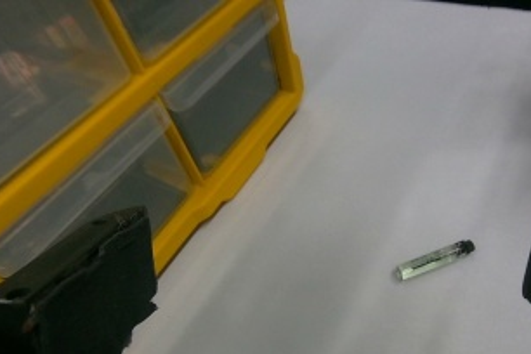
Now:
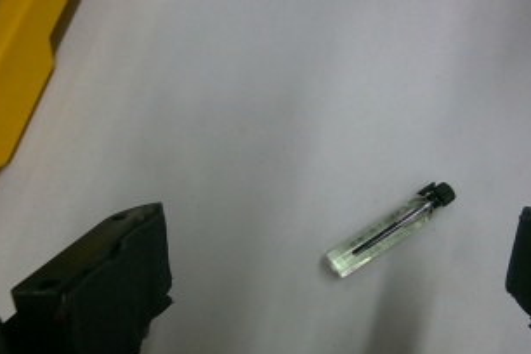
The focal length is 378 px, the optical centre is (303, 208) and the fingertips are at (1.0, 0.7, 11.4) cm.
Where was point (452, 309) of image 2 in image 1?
[467, 310]
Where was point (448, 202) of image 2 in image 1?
[470, 251]
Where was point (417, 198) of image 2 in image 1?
[452, 246]
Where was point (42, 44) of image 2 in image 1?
[264, 146]
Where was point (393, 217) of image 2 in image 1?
[437, 253]
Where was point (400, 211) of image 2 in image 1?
[441, 250]
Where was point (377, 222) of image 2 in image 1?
[429, 254]
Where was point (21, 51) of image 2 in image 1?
[256, 147]
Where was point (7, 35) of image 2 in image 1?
[255, 139]
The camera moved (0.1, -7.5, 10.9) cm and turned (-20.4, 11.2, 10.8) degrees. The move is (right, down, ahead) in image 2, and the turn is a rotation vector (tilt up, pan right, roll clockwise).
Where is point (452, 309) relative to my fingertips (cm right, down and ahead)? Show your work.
In image 1: (467, 310)
Lens distortion: small
With the camera's turn undone = (467, 310) rotated by (20.4, -11.2, -10.8) degrees = (385, 148)
Disparity in y = 148 - 309 = -161 px
Pixels from centre = 148 - 208 = -60 px
Depth = (focal length × move down - pixels from centre × move ahead) / disparity = (378 × (-7.5) - (-60) × 10.9) / (-161) = (-2835 - (-654)) / (-161) = -2181 / (-161) = 13.5 cm
Right of the camera = (x - centre x) × depth / focal length = (452 - 303) × 13.5 / 378 = 5.3 cm
Down from the camera = (y - centre y) × depth / focal length = (309 - 208) × 13.5 / 378 = 3.6 cm
Offset = (right, down, depth) - fingertips = (5.3, 3.6, 13.5) - (1.0, 0.7, 11.4) = (4.3, 2.9, 2.1) cm
If I closed now, would that point be between the fingertips? no
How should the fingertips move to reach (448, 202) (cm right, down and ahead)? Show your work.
In image 1: (470, 251)
Lens distortion: small
With the camera's turn undone = (470, 251) rotated by (20.4, -11.2, -10.8) degrees = (384, 92)
Disparity in y = 92 - 202 = -110 px
Pixels from centre = 92 - 208 = -116 px
Depth = (focal length × move down - pixels from centre × move ahead) / disparity = (378 × (-7.5) - (-116) × 10.9) / (-110) = (-2835 - (-1264.4)) / (-110) = -1570.6 / (-110) = 14.3 cm
Right of the camera = (x - centre x) × depth / focal length = (448 - 303) × 14.3 / 378 = 5.5 cm
Down from the camera = (y - centre y) × depth / focal length = (202 - 208) × 14.3 / 378 = -0.2 cm
Offset = (right, down, depth) - fingertips = (5.5, -0.2, 14.3) - (1.0, 0.7, 11.4) = (4.5, -0.9, 2.9) cm
If I closed now, would that point be between the fingertips? no
